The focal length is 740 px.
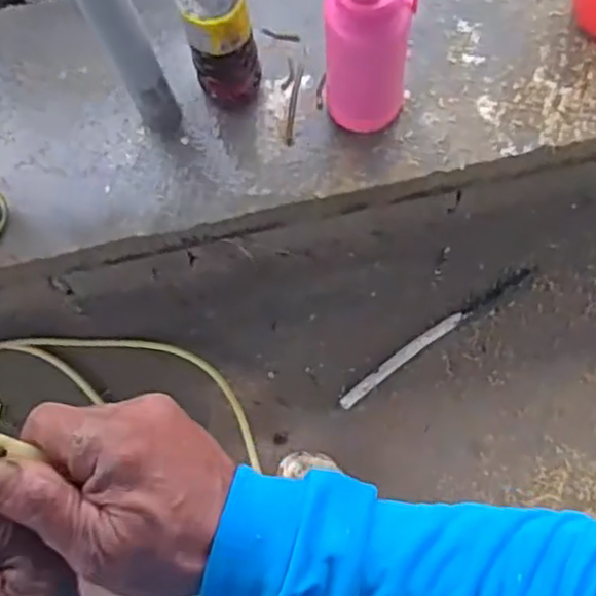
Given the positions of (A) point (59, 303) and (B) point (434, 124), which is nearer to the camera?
(B) point (434, 124)

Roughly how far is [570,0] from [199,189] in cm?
54.2

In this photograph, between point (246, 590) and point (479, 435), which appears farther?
point (479, 435)

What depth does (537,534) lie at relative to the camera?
31.5 cm

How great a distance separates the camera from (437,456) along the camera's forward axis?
4.322ft

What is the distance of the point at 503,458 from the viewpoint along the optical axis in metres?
1.305

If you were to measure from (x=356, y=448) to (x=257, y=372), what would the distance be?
9.00 inches

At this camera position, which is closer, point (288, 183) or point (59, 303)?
point (288, 183)

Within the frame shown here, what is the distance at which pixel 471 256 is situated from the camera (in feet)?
4.536

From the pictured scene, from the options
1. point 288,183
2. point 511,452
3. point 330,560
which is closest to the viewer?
point 330,560

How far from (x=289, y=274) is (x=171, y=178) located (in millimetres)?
465

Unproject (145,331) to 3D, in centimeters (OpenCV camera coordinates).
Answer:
(-28.3, 6.3, 139.9)

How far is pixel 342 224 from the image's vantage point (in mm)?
1387

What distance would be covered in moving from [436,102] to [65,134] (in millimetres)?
472

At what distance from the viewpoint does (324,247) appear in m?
1.373

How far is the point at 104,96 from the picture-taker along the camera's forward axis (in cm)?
98.3

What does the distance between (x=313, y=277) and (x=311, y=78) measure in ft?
1.559

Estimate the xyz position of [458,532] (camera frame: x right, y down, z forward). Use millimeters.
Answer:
(71, 104, 319)

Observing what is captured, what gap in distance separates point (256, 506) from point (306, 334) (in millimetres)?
1057

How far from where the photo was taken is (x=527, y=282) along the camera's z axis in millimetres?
1368

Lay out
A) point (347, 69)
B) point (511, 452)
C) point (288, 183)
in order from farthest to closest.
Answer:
point (511, 452)
point (288, 183)
point (347, 69)

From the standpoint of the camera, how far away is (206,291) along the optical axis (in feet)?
4.536

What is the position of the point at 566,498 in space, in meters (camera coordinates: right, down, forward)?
(0.476, 0.356, 1.274)
